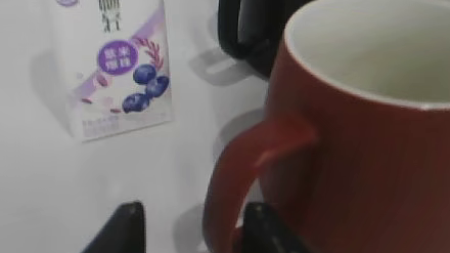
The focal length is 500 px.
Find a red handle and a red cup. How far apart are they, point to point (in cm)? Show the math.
Red handle: at (278, 136), depth ~ 16.2 cm
Red cup: at (376, 152), depth ~ 15.3 cm
Gap in the image plane ~ 2.8 cm
Depth gap = 16.2 - 15.3 = 0.9 cm
Straight-line distance = sqrt(gap in the image plane**2 + depth gap**2) = sqrt(2.8**2 + 0.9**2) = 2.9 cm
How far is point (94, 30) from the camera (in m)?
0.227
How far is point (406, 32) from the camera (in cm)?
20.7
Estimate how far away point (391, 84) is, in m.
0.218
